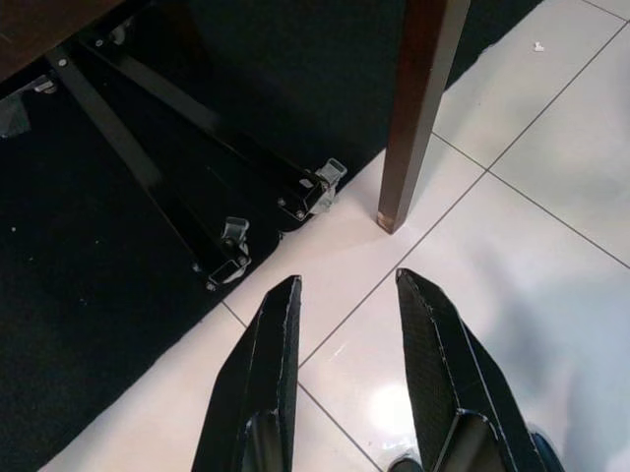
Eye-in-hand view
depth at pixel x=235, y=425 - 2.6 inches
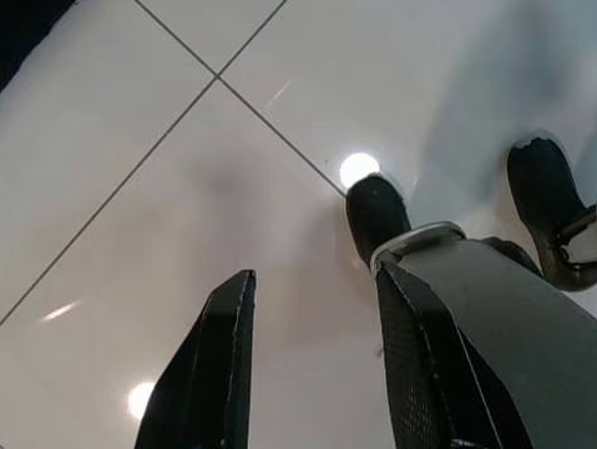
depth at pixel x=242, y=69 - 24.1 inches
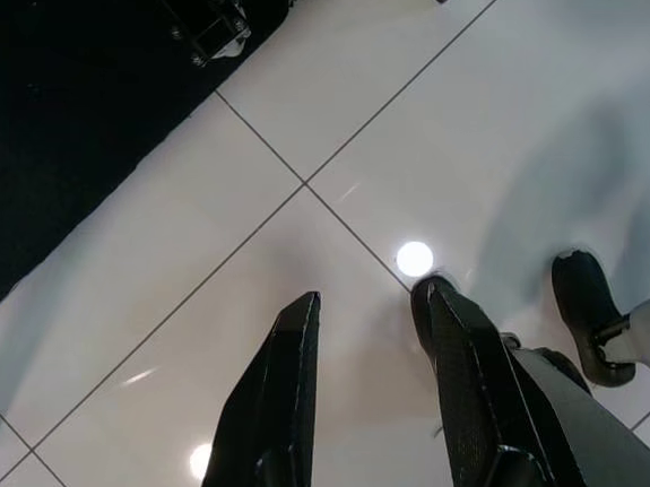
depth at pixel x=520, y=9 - 25.0 inches
